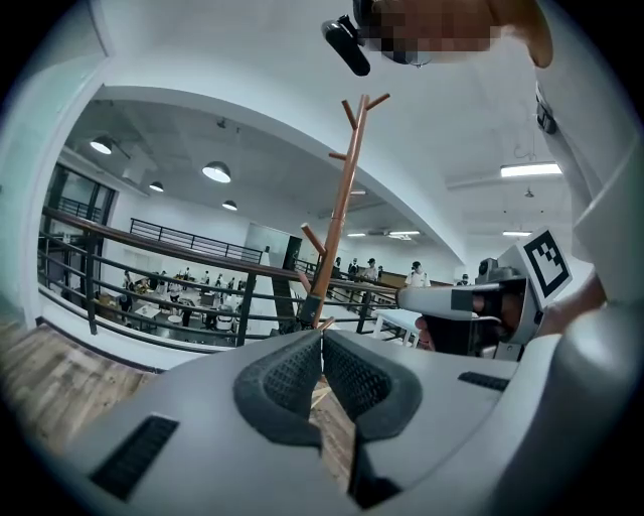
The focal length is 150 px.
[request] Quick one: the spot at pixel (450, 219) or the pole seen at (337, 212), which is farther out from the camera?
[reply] The spot at pixel (450, 219).
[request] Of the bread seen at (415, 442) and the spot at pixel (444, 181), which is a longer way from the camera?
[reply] Bread not found.
